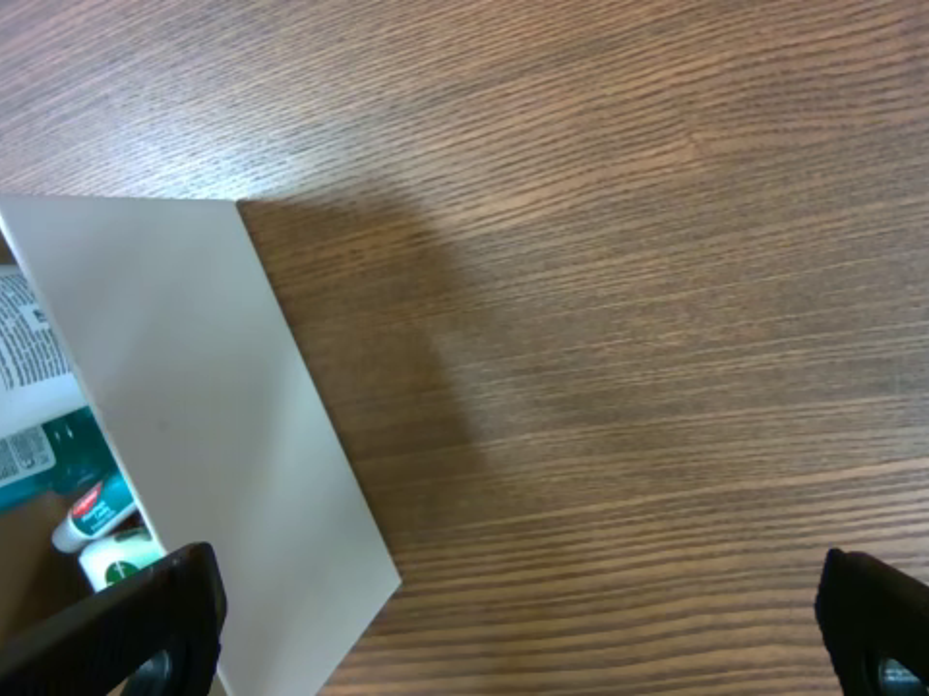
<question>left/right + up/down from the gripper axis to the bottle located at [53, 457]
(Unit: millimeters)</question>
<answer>The in-plane displacement from the gripper axis to the bottle located at [53, 457] amounts to 204 millimeters to the left and 80 millimeters down.</answer>
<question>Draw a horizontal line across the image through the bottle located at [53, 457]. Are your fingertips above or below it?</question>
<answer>In the image, the fingertips are below the bottle located at [53, 457].</answer>
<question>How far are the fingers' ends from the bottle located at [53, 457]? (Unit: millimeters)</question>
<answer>The fingertips are 263 millimeters from the bottle located at [53, 457].</answer>
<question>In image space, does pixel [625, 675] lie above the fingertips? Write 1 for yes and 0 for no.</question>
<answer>0.</answer>
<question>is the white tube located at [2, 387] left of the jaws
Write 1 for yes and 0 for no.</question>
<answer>1</answer>
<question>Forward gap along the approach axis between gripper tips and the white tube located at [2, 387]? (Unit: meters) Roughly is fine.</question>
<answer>Estimated 0.09 meters.</answer>
